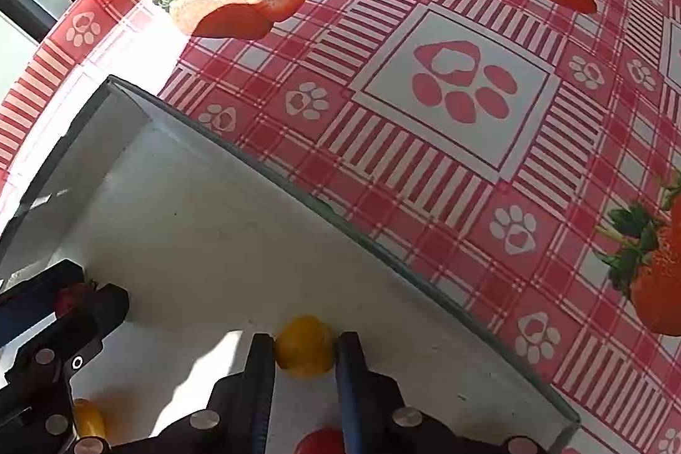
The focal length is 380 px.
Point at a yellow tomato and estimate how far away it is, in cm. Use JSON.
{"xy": [304, 345], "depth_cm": 11.4}
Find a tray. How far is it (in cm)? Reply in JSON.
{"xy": [213, 223], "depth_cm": 14.5}
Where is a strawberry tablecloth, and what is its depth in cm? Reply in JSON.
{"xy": [456, 86], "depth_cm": 14.0}
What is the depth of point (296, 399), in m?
0.13
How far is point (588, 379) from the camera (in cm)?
10.8
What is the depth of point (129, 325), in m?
0.14
